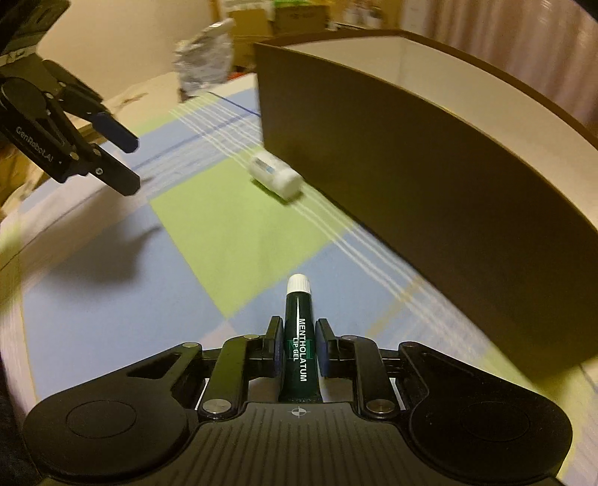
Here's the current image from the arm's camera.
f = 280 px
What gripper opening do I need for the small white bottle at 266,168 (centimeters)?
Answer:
2.5
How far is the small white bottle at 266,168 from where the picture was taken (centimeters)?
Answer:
21.9
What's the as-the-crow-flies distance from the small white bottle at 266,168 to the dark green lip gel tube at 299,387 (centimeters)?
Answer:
17.3
